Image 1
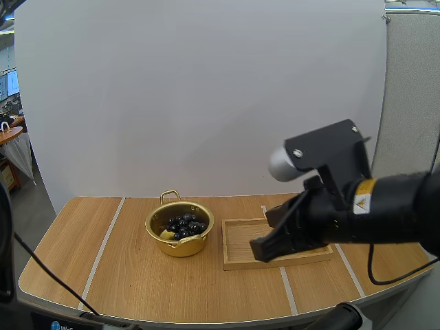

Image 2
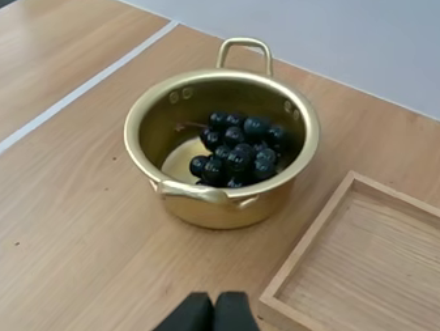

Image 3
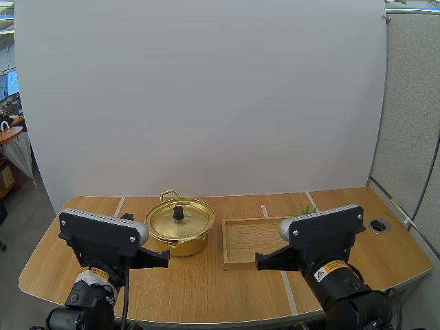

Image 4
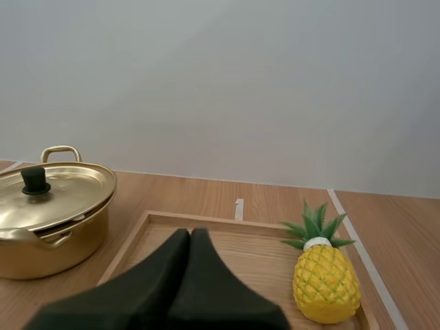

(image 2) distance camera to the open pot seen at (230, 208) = 15.5 inches
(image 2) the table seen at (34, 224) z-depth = 18.2 inches
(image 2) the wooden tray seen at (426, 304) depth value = 15.0 inches
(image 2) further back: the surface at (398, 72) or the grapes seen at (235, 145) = the surface at (398, 72)
